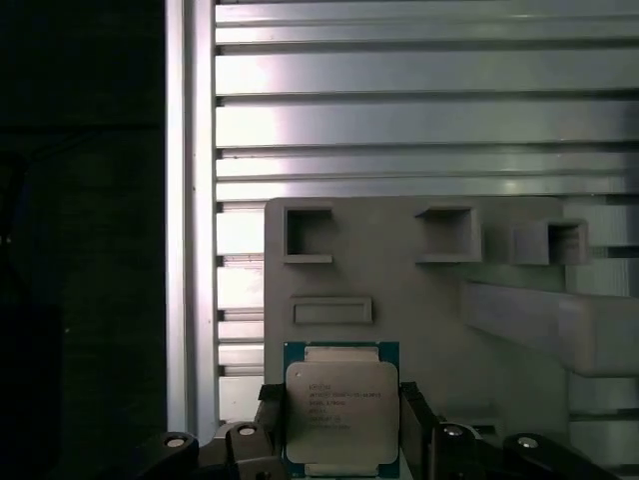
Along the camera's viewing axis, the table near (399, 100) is 11.7 inches out.
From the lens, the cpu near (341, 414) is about 5.9 inches away.
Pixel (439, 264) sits 11.2 inches from the camera.
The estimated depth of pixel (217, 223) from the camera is 11.6 inches.
